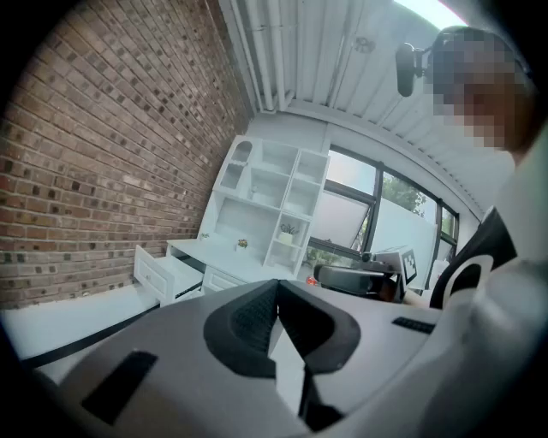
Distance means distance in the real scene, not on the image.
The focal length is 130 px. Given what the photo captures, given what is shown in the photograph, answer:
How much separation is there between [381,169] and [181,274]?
9.137ft

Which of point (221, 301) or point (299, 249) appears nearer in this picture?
point (221, 301)

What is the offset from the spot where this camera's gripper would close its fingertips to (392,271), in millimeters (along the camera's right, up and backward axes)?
(175, -30, -44)

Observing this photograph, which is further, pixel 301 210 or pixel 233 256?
pixel 301 210

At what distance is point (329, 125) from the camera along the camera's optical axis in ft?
4.999

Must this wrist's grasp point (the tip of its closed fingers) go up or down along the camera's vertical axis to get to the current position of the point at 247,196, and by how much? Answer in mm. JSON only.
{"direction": "up", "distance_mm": 282}

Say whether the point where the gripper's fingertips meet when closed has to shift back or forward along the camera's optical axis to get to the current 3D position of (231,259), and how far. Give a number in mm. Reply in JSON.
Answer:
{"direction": "forward", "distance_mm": 866}

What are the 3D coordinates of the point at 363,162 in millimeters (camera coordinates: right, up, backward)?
(1404, 911, -1749)

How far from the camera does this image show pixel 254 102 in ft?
4.701

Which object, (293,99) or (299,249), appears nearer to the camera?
(299,249)

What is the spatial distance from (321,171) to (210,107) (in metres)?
1.209

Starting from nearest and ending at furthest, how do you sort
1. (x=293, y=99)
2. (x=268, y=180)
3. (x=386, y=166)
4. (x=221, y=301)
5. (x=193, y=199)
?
1. (x=221, y=301)
2. (x=193, y=199)
3. (x=268, y=180)
4. (x=293, y=99)
5. (x=386, y=166)

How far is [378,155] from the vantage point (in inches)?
63.20

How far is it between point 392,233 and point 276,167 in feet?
6.699

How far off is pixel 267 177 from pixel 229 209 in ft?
1.834

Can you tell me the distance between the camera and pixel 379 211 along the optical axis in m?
1.695

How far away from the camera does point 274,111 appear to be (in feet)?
4.687

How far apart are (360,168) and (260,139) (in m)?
1.587

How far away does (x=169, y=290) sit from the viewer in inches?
19.55

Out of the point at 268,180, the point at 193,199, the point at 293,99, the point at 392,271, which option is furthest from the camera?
the point at 293,99

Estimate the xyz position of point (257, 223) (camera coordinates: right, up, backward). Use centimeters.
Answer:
(-20.2, -5.5, -139.1)

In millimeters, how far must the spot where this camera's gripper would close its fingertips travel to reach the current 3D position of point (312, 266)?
1795

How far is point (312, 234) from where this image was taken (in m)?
1.800

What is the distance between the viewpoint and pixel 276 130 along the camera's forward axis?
1.580m

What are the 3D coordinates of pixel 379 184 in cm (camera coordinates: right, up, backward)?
(159.3, 52.9, -164.2)

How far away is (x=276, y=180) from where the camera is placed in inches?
51.30

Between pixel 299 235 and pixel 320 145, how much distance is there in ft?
3.987
